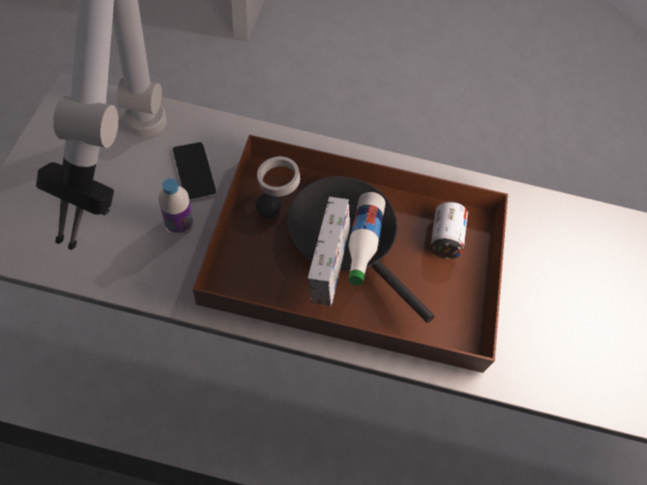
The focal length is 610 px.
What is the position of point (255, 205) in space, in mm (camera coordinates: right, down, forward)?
(-154, -83, 1370)

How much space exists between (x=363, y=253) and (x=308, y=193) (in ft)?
0.721

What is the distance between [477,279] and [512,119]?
1361 mm

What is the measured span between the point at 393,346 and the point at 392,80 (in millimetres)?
1592

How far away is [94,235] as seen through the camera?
1303 mm

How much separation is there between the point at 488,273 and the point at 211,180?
65.9 cm

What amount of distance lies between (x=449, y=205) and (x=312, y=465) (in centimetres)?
89.4

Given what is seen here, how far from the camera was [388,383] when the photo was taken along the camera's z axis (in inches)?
74.38

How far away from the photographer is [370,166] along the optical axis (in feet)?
4.504

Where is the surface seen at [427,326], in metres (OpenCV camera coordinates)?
(0.218, 0.175, 1.260)

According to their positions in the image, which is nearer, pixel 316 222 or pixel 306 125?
pixel 316 222

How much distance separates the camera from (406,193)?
1.421 metres

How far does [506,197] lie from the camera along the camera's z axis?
135.0cm

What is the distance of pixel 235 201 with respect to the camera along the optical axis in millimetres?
1372

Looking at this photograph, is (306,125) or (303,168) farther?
(306,125)

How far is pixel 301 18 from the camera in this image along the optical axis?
2663 millimetres

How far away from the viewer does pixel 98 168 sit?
1.387m

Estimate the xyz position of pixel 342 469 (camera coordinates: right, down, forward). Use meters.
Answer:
(0.055, 0.656, 1.753)

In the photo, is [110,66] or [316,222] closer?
[316,222]

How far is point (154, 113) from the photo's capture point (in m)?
1.389

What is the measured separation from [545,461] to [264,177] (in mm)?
1205
